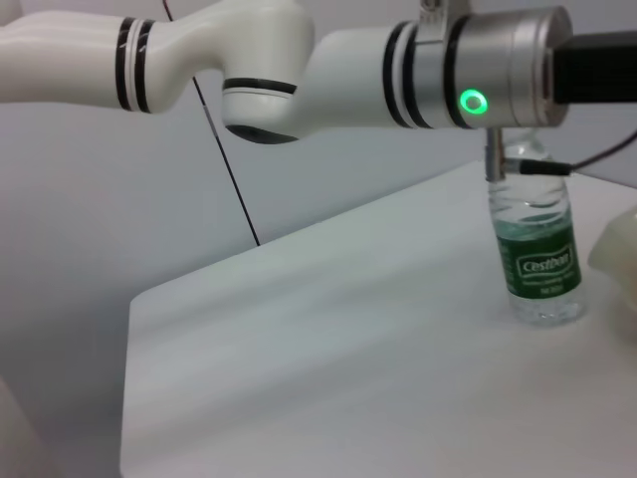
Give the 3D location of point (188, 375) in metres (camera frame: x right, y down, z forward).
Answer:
(-0.135, 0.134, 0.600)

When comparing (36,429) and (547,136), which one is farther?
(36,429)

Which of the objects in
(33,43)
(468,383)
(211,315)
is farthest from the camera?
(211,315)

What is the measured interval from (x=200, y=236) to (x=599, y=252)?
57.4 centimetres

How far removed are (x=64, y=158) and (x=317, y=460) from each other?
1.885ft

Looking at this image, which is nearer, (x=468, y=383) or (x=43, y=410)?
(x=468, y=383)

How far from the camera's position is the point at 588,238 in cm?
61.4

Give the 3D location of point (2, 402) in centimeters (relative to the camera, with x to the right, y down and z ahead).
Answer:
(-46.8, 23.5, 88.2)

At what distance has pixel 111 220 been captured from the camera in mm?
850

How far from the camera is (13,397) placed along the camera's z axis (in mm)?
894

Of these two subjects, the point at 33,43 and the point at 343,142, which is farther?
the point at 343,142

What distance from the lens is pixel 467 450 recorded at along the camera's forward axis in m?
0.400

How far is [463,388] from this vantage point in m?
0.458

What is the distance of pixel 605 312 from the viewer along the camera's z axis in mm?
494

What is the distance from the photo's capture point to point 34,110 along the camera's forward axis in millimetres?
785

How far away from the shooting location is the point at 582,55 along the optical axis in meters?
0.305

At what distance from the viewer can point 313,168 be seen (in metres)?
0.896

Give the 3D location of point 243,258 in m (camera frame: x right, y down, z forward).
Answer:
(-0.117, 0.026, 0.861)

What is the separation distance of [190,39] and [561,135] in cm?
55.2

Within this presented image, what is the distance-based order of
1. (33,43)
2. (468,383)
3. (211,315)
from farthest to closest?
(211,315), (468,383), (33,43)

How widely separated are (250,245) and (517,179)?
522 mm

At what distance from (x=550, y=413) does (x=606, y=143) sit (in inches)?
16.38

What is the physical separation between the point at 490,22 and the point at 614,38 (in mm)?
62
